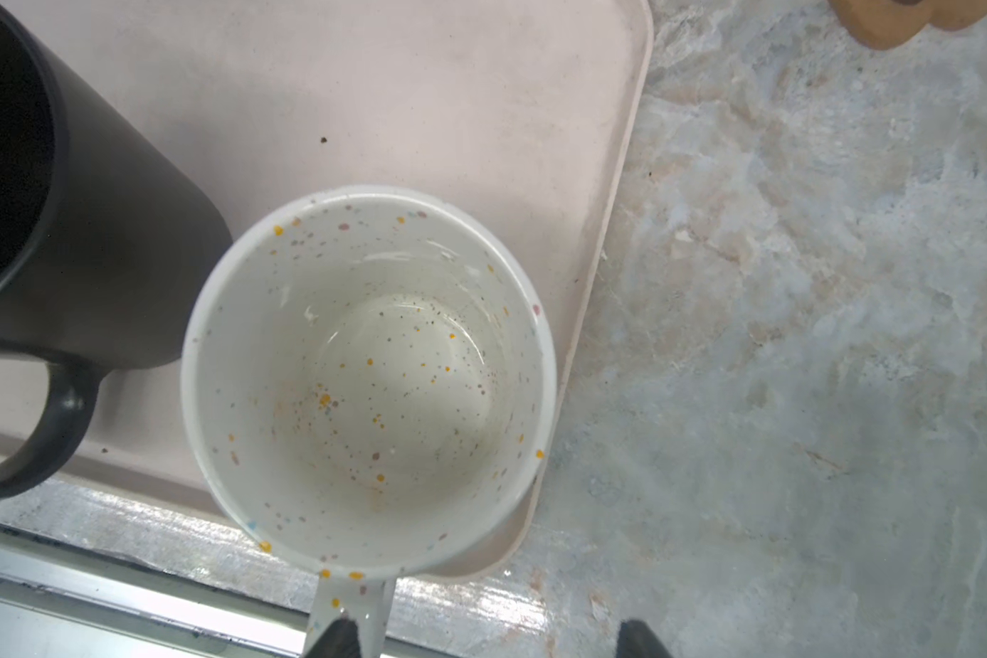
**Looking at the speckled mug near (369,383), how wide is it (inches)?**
3.4 in.

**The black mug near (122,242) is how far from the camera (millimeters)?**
133 mm.

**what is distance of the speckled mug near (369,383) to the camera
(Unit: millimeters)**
205 mm.

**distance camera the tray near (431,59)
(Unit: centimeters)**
21.8 cm.

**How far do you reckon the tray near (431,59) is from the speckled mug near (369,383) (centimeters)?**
14.1 cm.

